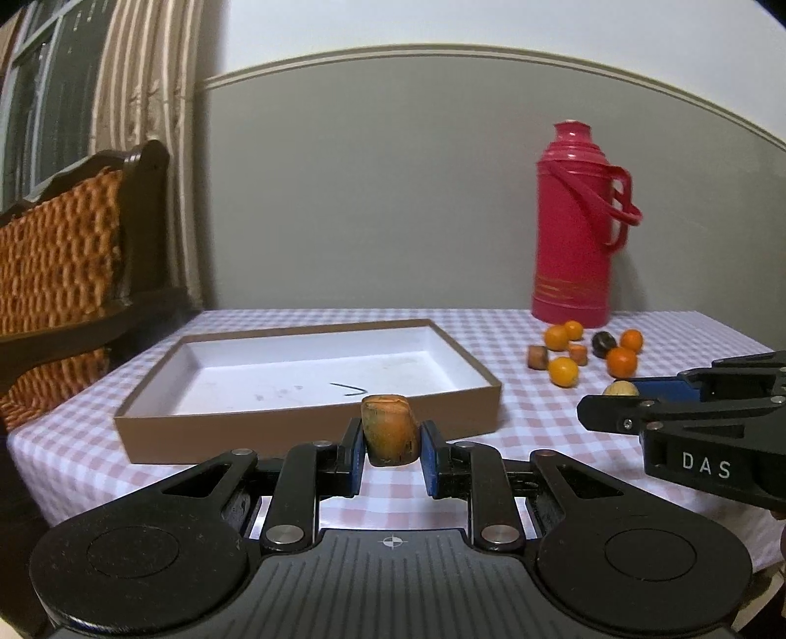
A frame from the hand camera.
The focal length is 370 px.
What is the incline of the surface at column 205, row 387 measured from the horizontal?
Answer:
Roughly 1°.
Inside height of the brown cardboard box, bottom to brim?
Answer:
Roughly 4 centimetres.
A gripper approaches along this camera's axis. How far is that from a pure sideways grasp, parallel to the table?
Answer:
Roughly 16°.
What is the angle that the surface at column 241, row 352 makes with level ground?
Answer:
Roughly 86°.
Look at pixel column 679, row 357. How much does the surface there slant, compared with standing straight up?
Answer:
Roughly 90°.
